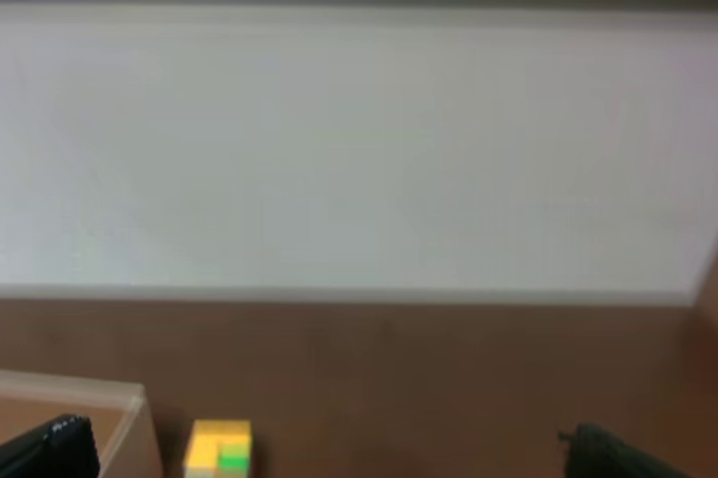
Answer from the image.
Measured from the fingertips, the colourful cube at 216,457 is 0.340 m away.
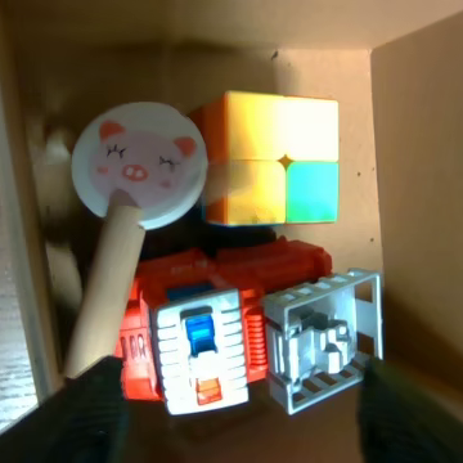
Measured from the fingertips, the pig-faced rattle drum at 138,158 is 0.082 m away.
